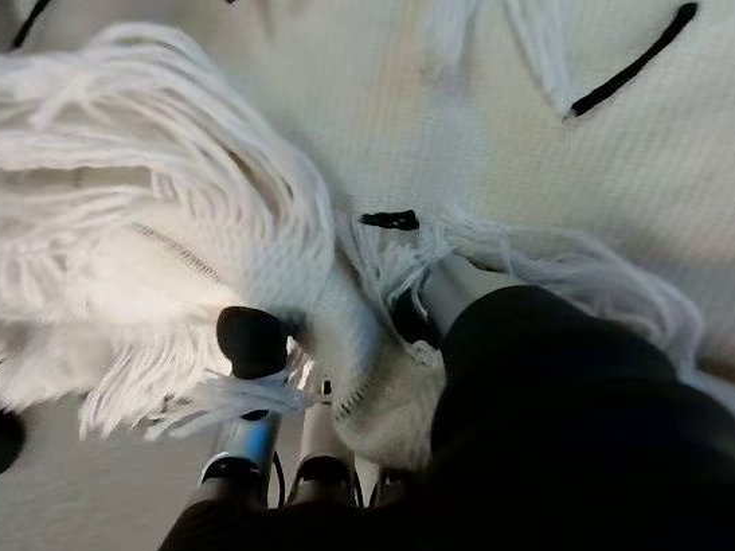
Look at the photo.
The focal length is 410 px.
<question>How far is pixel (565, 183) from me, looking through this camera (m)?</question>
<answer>0.150 m</answer>
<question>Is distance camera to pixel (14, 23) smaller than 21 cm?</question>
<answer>Nope</answer>
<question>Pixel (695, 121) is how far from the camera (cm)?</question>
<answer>13.8 cm</answer>
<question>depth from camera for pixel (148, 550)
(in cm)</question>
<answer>42.0 cm</answer>
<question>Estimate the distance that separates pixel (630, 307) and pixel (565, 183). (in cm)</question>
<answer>4.8 cm</answer>
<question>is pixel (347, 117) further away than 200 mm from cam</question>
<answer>Nope</answer>
